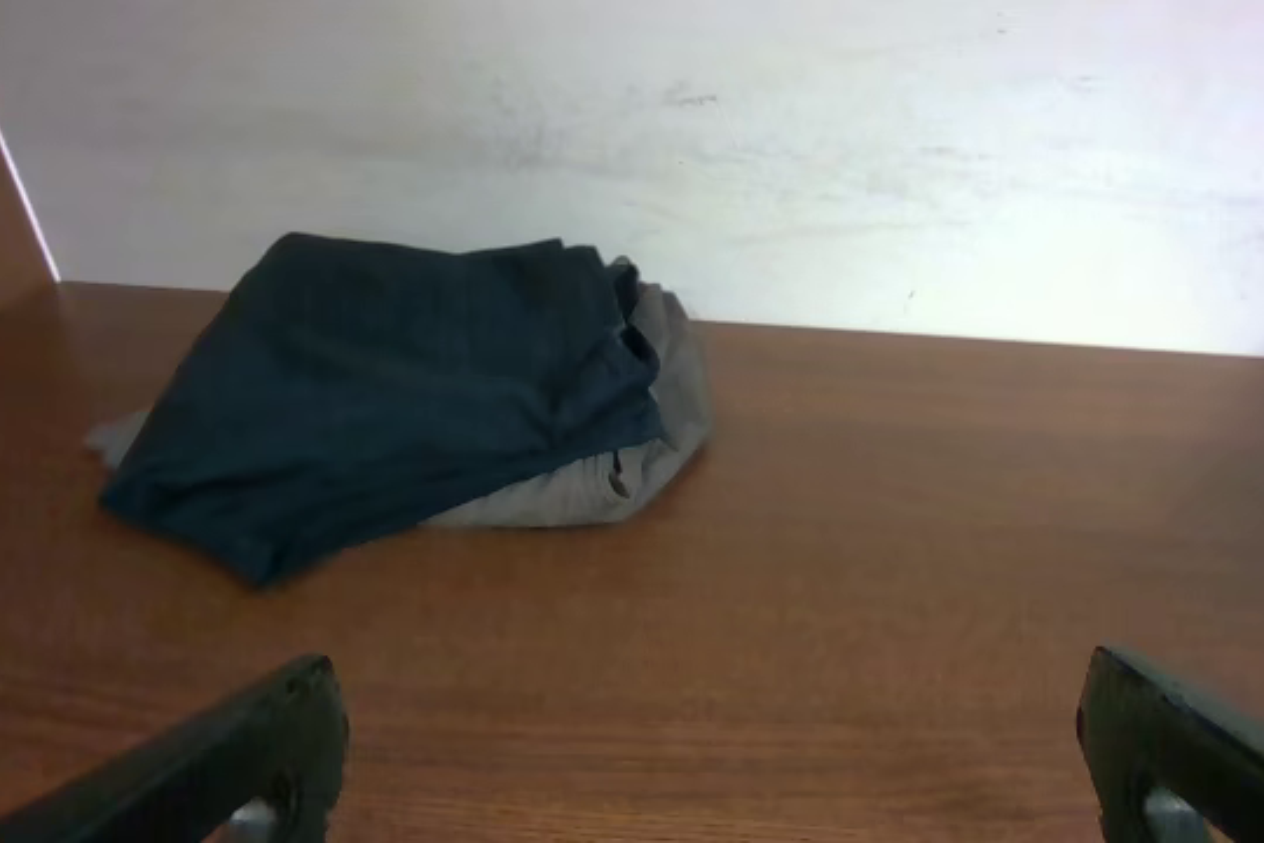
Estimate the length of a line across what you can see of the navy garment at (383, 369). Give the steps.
Physical size ≈ 30.7 cm
Edge pixels: (119, 468), (635, 276)
Apparent size = sqrt((635 - 119)^2 + (468 - 276)^2) = 551 px
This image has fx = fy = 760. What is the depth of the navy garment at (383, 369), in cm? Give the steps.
Depth = focal length * physical size / apparent size = 760 * 30.7 / 551 = 42.3 cm
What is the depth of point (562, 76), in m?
0.530
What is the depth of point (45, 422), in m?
0.440
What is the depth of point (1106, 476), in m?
0.460
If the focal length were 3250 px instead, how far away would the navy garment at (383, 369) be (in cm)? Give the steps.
Depth = focal length * physical size / apparent size = 3250 * 30.7 / 551 = 181.1 cm
